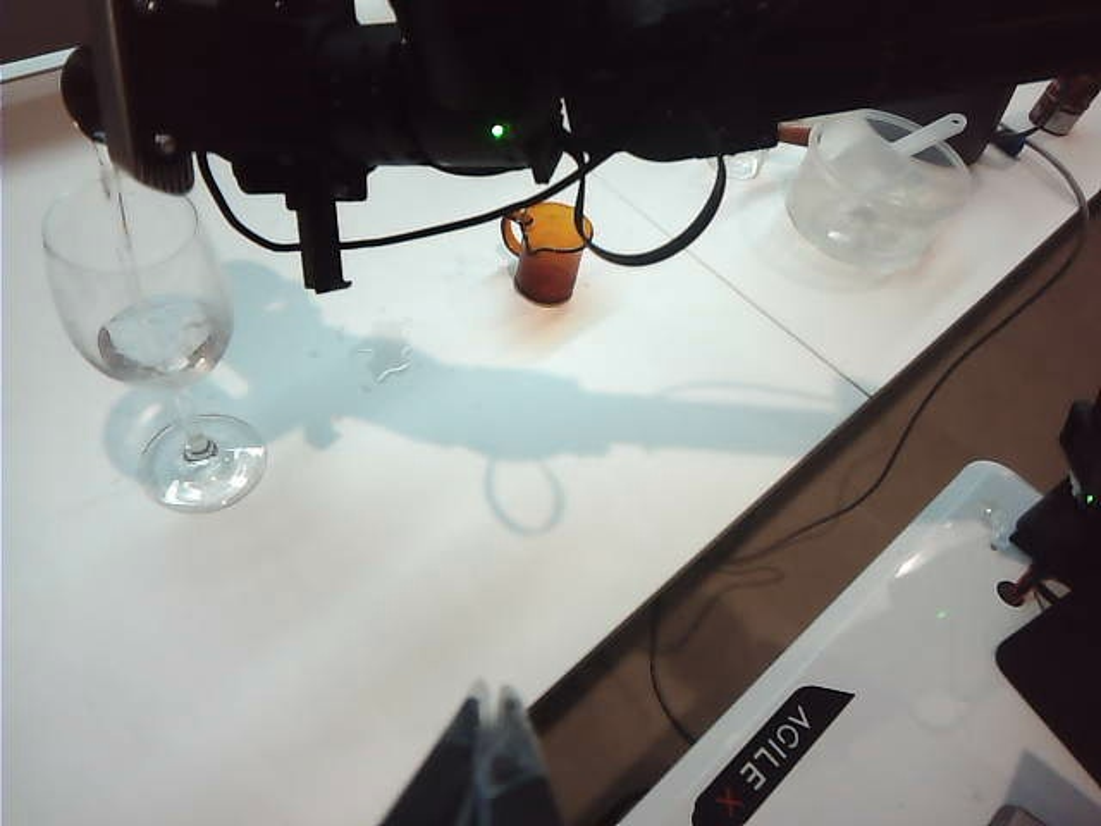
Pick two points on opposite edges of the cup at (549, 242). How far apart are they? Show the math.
Actual span ~ 8.0 cm
Edge pixels: (539, 203), (565, 300)
Span in pixels = sqrt((565 - 539)**2 + (300 - 203)**2) = 100 px
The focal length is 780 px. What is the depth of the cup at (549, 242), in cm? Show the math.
Depth = focal length * actual span / span in pixels = 780 * 8.0 / 100 = 62.4 cm
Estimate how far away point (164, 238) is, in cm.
39.2
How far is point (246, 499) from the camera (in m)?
0.51
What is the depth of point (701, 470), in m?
0.58
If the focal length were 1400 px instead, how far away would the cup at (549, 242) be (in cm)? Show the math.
Depth = focal length * actual span / span in pixels = 1400 * 8.0 / 100 = 112.0 cm
